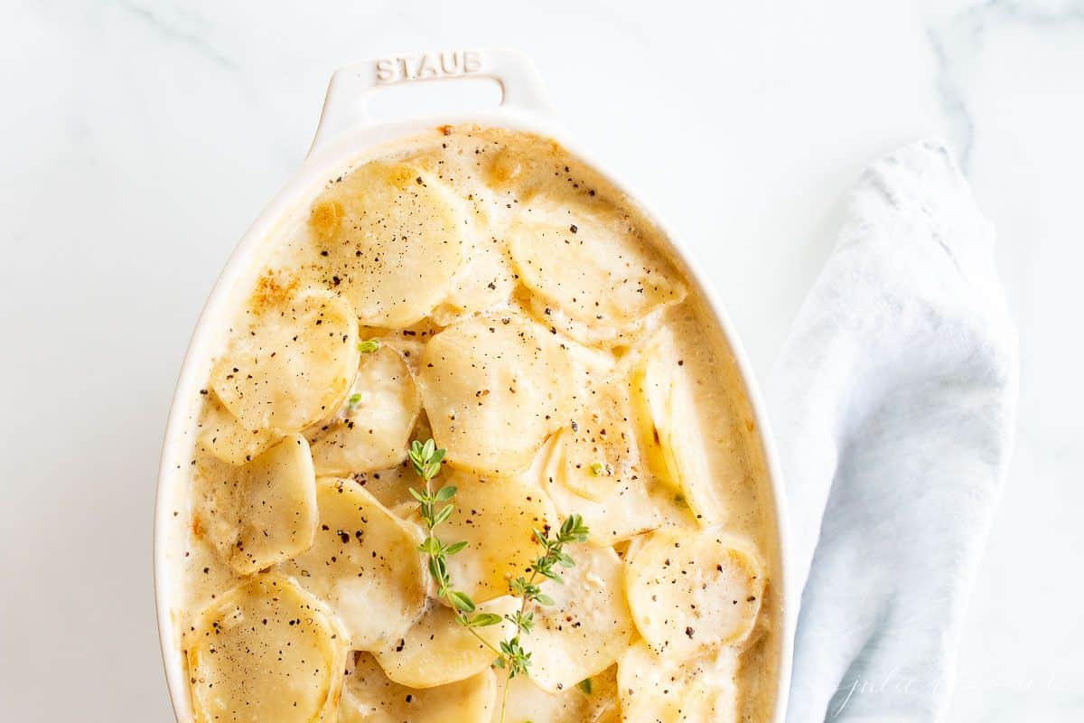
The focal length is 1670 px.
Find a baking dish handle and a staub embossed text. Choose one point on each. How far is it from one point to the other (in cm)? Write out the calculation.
Baking dish handle: pixel (428, 70), depth: about 57.9 cm
Staub embossed text: pixel (427, 65), depth: about 57.9 cm
Gap in the image plane: about 0.2 cm
Depth gap = 57.9 - 57.9 = 0.0 cm
Straight-line distance = sqrt(gap in the image plane^2 + depth gap^2) = sqrt(0.2^2 + 0.0^2) = 0.2 cm
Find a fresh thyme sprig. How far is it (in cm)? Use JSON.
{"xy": [439, 548], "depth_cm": 54.0}
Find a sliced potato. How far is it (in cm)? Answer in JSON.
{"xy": [674, 428], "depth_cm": 58.0}
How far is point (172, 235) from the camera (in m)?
0.680
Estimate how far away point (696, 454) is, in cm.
58.8
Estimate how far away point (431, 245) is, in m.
0.569
